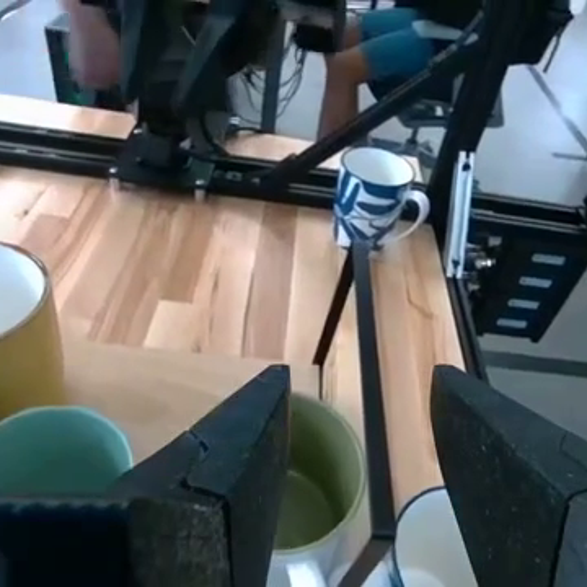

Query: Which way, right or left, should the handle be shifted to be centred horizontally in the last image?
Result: Left
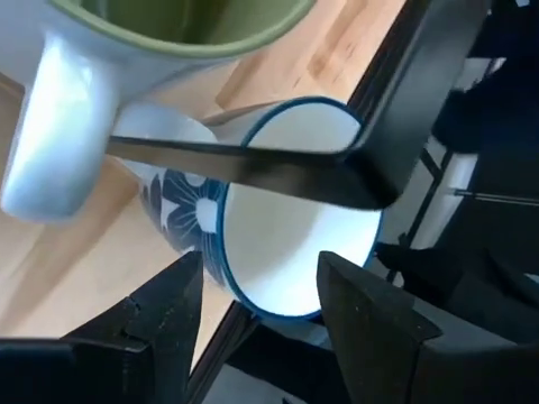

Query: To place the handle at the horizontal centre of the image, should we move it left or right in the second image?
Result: Right
